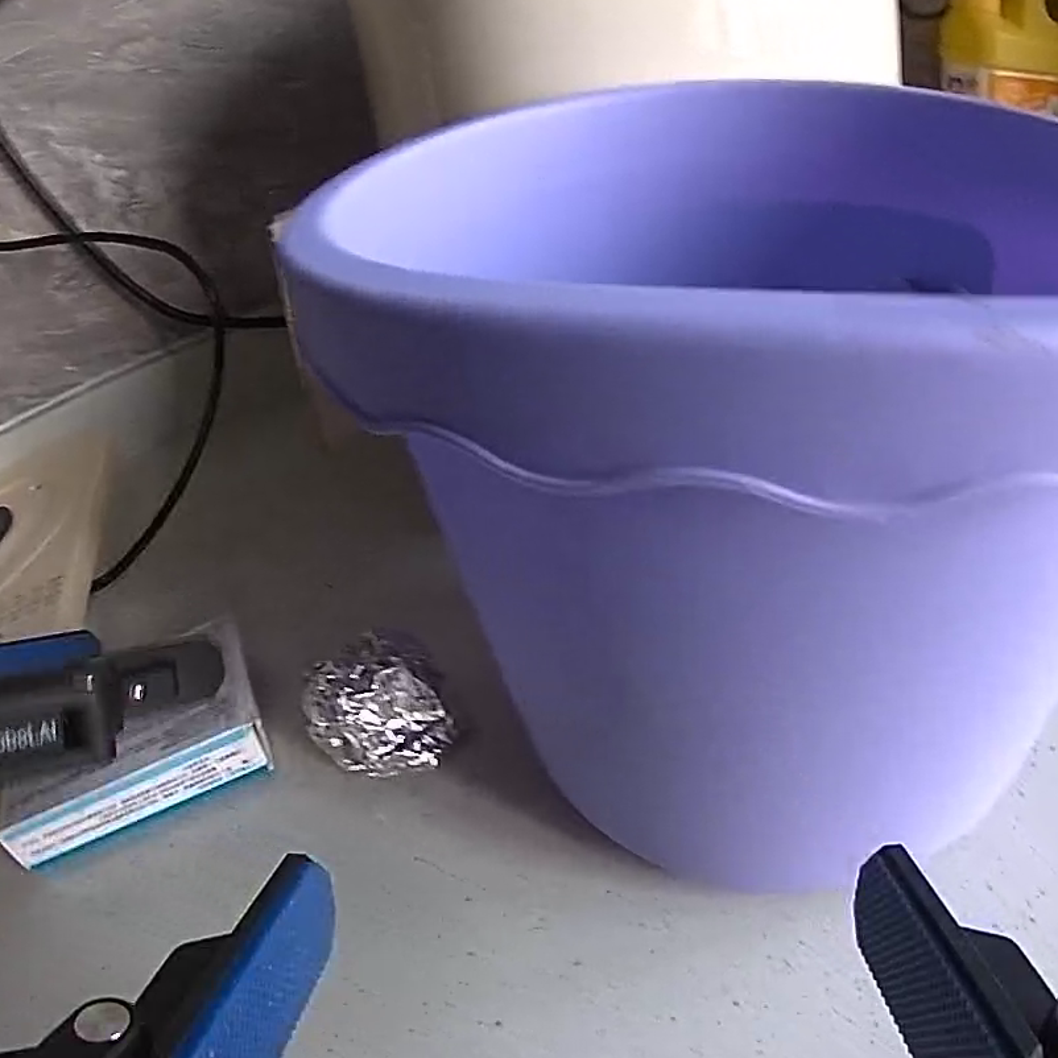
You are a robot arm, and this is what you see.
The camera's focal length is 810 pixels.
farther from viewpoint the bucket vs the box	box
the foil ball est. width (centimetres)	4
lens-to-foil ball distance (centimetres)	22
